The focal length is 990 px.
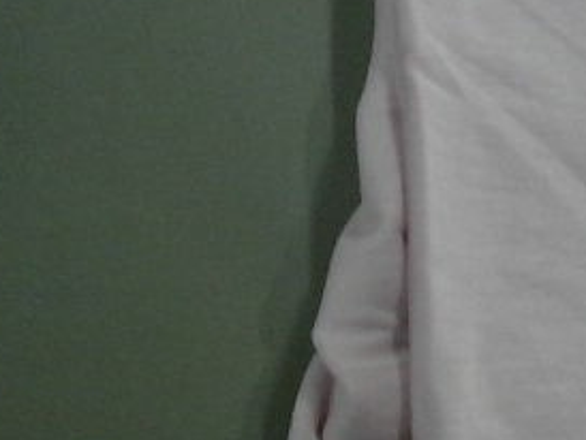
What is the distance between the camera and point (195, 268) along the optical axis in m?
0.19

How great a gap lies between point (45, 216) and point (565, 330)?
101 mm

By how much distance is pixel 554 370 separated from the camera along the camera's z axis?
0.605 feet

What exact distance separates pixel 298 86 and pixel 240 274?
0.04 metres

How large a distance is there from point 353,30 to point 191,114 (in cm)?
3.6

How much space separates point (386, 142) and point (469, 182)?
0.059 feet

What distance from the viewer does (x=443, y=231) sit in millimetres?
186

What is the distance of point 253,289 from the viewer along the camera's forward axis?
0.19 metres

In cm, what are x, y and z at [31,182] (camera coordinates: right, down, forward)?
(-4.9, -0.7, 19.2)

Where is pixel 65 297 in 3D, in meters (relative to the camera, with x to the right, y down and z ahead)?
(-0.042, 0.014, 0.187)

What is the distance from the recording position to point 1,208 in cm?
19.1

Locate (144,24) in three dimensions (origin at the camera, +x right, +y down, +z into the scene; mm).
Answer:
(-29, -38, 199)

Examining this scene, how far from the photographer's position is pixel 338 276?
0.18 meters

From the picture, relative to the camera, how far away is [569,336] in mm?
187

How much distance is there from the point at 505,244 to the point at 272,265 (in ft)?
0.15

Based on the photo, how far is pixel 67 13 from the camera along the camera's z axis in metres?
0.20

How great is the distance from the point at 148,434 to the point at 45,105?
66 millimetres

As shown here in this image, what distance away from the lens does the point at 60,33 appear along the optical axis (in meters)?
0.20
